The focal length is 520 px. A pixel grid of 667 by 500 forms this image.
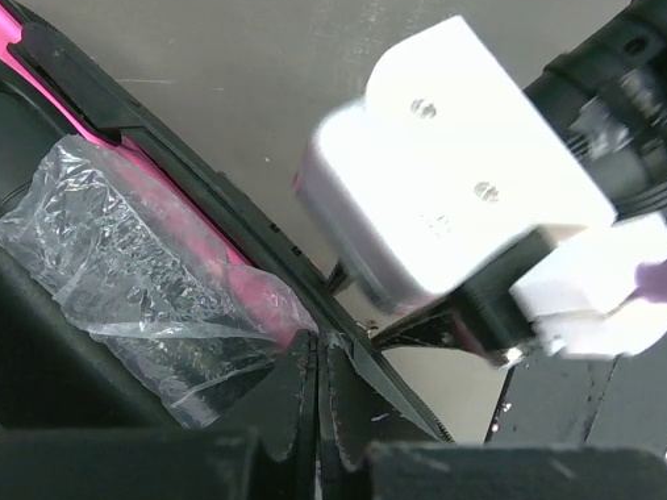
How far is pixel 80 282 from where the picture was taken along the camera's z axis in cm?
15.9

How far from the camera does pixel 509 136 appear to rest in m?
0.11

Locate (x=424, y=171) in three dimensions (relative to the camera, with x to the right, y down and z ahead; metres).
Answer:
(0.018, -0.015, 0.103)

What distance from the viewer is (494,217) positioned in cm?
10.4

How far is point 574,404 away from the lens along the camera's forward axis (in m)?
0.34

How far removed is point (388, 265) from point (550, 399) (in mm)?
293

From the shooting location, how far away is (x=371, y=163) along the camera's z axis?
0.337 feet

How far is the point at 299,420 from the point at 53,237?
4.74 inches

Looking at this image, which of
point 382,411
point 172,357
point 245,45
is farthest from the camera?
point 245,45

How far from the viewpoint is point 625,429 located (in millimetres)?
343

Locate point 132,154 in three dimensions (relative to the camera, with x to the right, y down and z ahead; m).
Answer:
(-0.078, -0.037, 0.198)

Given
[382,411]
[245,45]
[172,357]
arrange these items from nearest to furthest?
[382,411]
[172,357]
[245,45]

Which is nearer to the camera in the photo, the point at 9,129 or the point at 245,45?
the point at 9,129

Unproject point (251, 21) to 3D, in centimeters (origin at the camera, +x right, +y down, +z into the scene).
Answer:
(-5.1, -14.2, 32.5)

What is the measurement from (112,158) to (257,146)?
16.4 centimetres

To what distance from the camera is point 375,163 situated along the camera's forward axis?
10.3cm

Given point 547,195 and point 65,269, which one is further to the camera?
point 65,269

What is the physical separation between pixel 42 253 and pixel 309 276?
3.73 inches

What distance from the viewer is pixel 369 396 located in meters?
0.09

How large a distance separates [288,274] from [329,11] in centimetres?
20.3

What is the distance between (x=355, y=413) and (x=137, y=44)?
31.8 centimetres

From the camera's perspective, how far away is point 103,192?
16.4 centimetres
